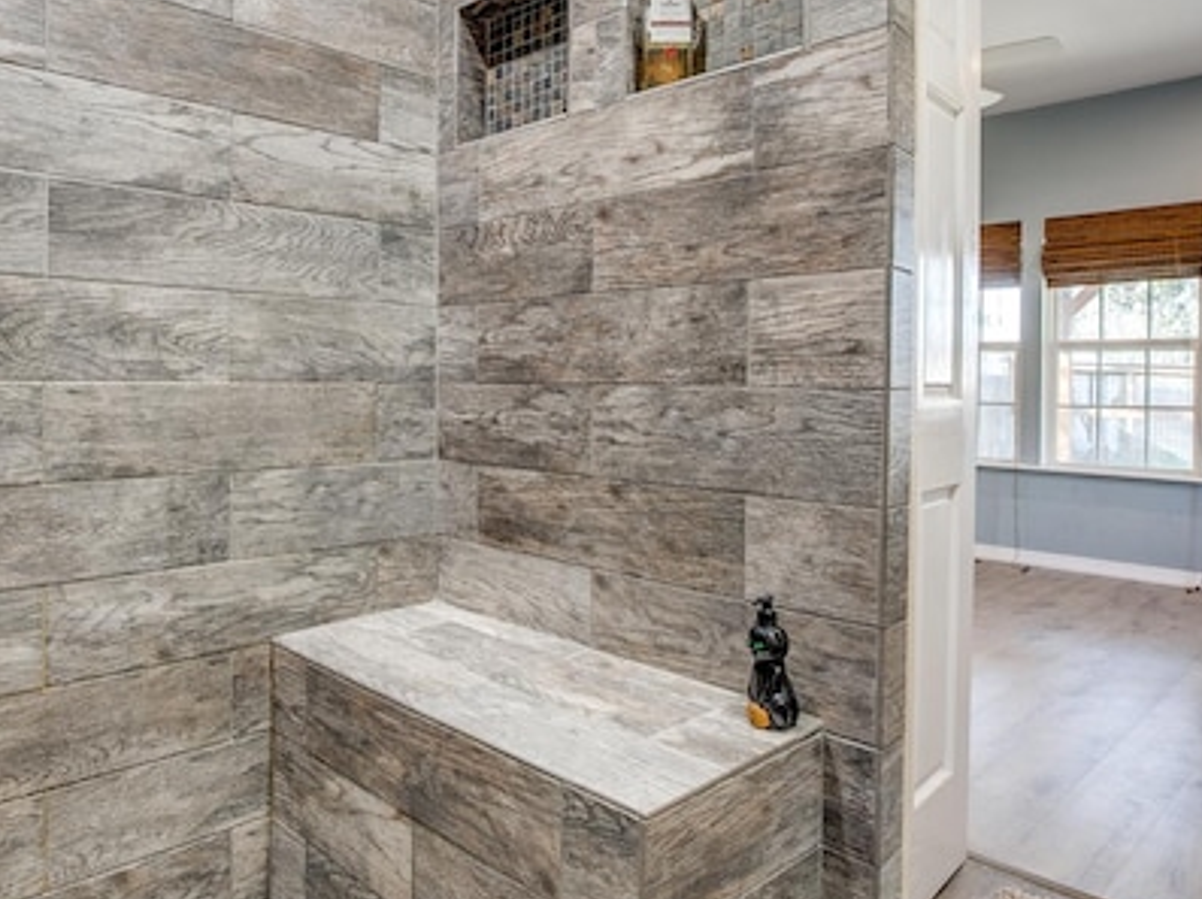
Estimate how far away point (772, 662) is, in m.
1.38
